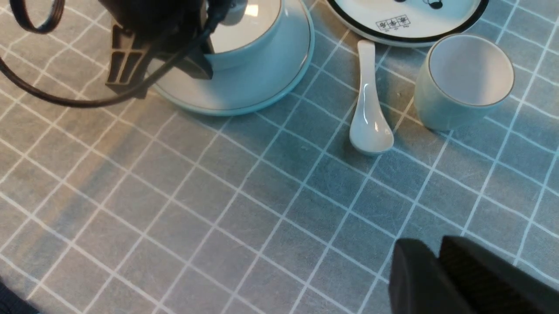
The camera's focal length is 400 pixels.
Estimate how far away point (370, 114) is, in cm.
38.5
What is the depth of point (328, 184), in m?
0.373
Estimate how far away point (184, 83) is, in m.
0.390
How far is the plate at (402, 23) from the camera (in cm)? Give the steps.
Actual size ≈ 13.5 cm
Edges: (344, 23), (474, 23)
Size in the image = 474 - 344 = 130 px
Depth = focal length × actual size / size in the image = 400 × 13.5 / 130 = 41.5 cm
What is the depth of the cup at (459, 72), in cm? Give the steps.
Actual size ≈ 7.7 cm
Edges: (447, 36), (475, 120)
Size in the image = √((475 - 447)² + (120 - 36)²) = 89 px
Depth = focal length × actual size / size in the image = 400 × 7.7 / 89 = 34.6 cm
